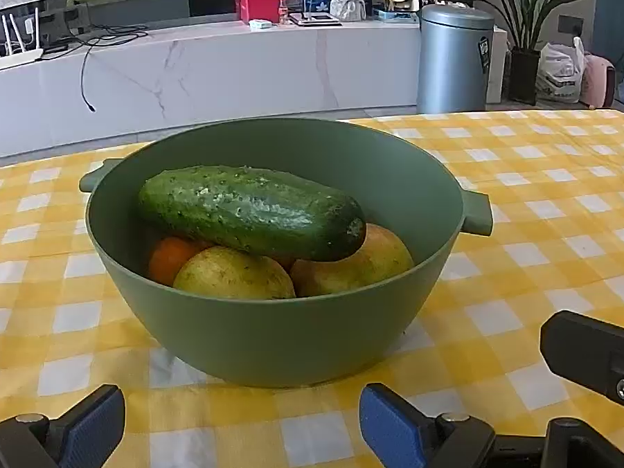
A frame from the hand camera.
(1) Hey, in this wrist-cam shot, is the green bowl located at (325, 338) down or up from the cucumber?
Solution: down
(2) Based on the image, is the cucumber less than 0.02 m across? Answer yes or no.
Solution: No
